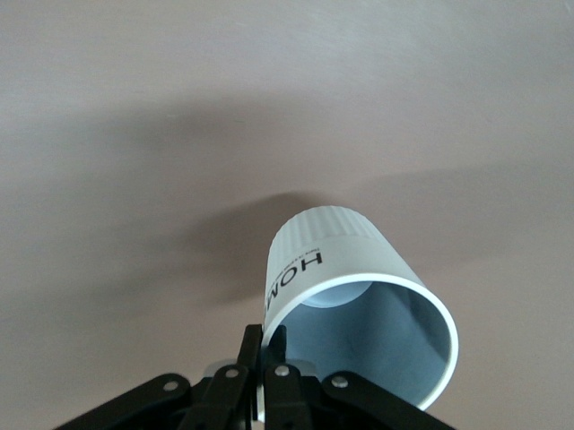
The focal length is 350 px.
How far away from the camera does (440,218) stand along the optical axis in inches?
11.35

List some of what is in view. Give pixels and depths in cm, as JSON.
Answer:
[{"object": "off-white mug", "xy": [360, 304], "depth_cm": 21.5}]

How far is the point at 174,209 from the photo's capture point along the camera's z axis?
281mm

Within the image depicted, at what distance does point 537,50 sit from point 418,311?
8.41 inches

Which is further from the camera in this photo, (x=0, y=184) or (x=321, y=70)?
(x=0, y=184)

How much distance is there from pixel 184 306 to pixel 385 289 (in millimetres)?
195

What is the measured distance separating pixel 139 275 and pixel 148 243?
0.03 m

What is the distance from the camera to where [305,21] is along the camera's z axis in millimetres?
232

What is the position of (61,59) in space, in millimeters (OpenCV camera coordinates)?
(-158, -109, 238)

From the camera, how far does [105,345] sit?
0.33m

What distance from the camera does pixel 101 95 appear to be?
0.25 m

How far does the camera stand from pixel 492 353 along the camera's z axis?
34.5 cm

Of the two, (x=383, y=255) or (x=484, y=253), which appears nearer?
(x=383, y=255)

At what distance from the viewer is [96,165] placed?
0.874 feet

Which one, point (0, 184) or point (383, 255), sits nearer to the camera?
point (383, 255)

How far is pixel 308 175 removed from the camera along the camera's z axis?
0.27 metres

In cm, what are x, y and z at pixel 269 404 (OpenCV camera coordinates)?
(-0.5, 5.1, 9.4)

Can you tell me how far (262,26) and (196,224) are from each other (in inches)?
6.16
